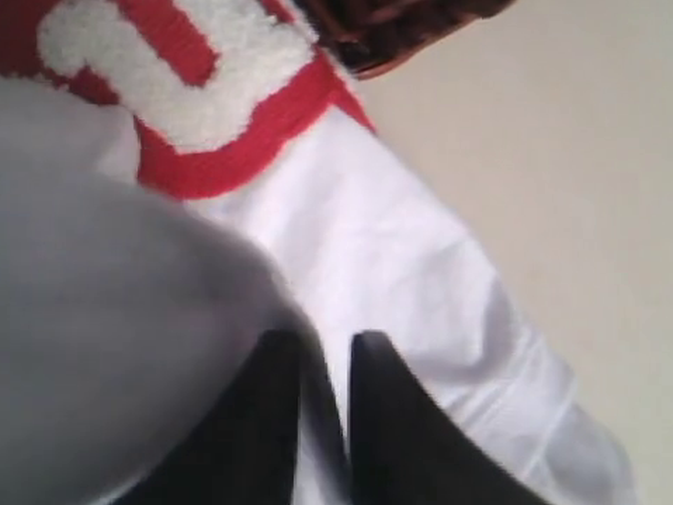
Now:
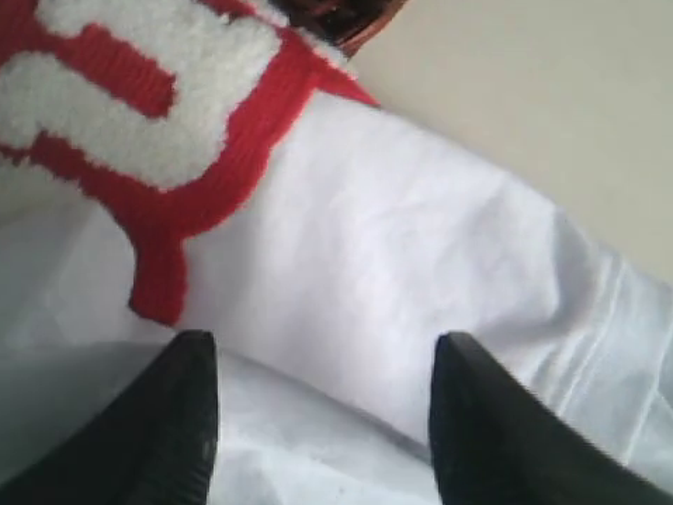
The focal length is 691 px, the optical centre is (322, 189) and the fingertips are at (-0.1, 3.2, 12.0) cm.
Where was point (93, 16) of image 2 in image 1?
out of view
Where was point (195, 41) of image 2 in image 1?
[244, 31]
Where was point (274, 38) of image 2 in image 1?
[308, 50]
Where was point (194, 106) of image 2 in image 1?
[229, 86]
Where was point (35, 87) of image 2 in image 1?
[91, 27]
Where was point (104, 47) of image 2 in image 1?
[164, 11]
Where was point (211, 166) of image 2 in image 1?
[228, 143]
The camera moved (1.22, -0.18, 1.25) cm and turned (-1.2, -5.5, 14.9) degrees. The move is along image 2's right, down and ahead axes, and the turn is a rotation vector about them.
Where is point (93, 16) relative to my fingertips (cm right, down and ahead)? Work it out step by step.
In image 1: out of view, so can't triangulate
Depth by eye ≈ 14.1 cm
Right of the camera = (x - centre x) × depth / focal length = (93 - 322) × 14.1 / 691 = -4.7 cm
Down from the camera = (y - centre y) × depth / focal length = (16 - 189) × 14.1 / 691 = -3.5 cm
Offset = (right, down, depth) - fingertips = (-4.7, -3.5, 14.1) - (-0.1, 3.2, 12.0) = (-4.6, -6.7, 2.1) cm
Would the fingertips close on that exact spot? no
